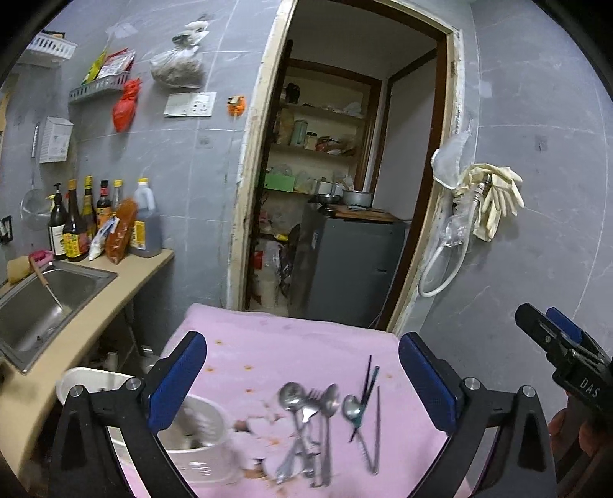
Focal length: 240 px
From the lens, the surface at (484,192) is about 571 millimetres away.
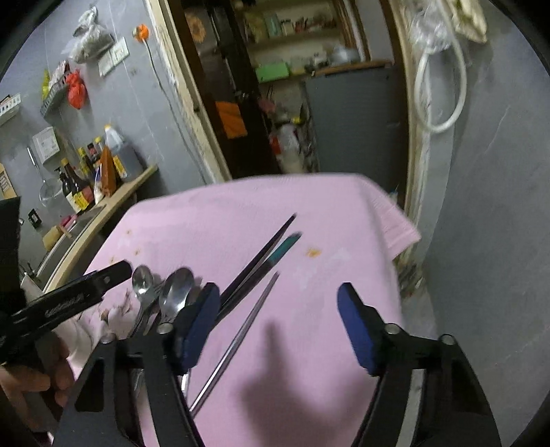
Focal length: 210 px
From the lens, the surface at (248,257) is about 215 millimetres away.
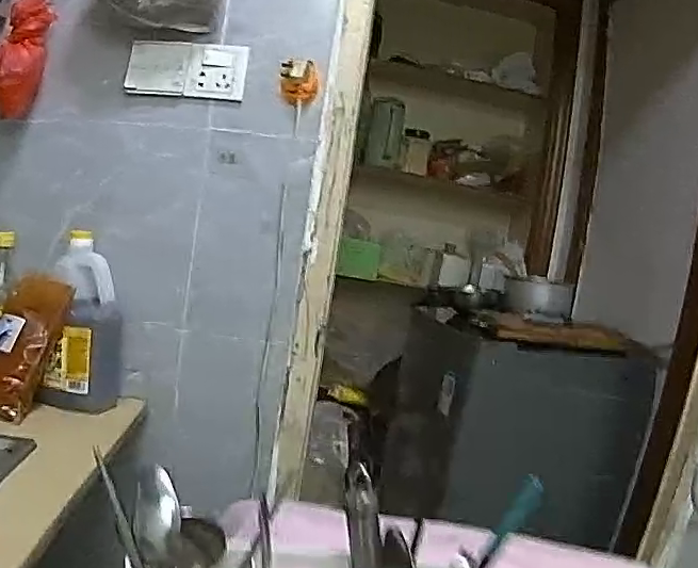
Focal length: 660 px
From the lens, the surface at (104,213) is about 904 millimetres away.
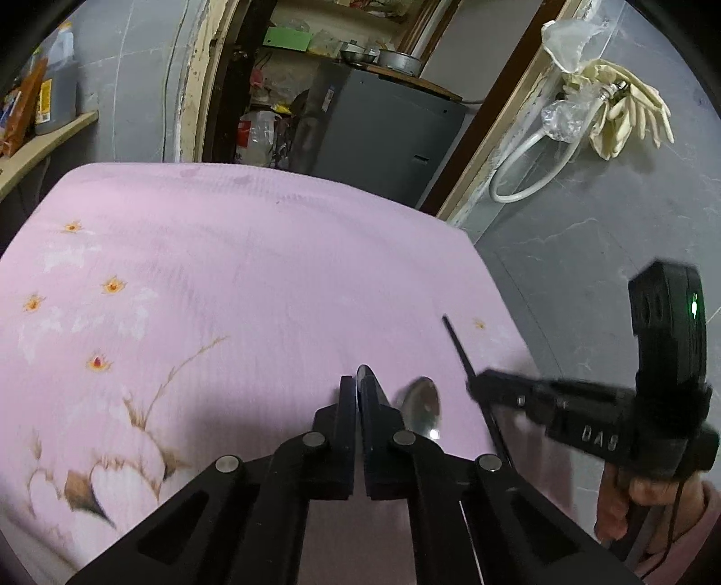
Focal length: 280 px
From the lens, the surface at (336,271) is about 183 millimetres away.
